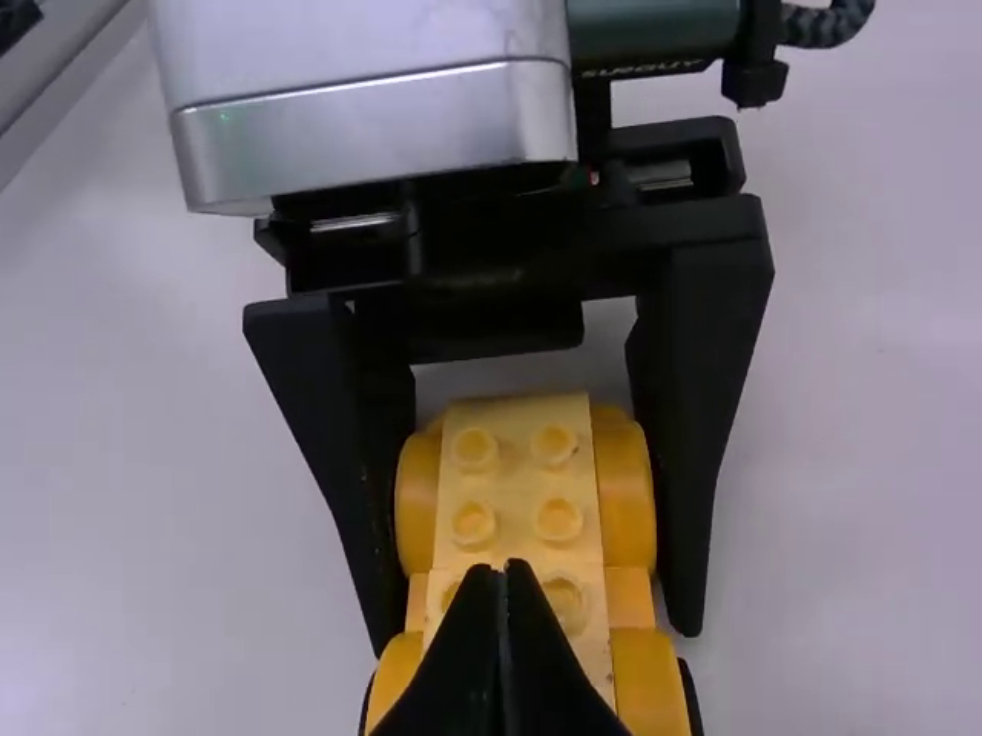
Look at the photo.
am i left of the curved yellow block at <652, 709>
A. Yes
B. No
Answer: A
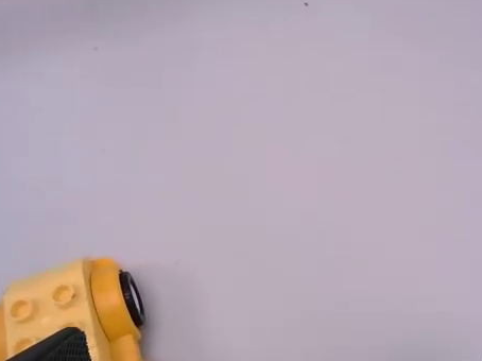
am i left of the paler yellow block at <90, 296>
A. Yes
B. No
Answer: B
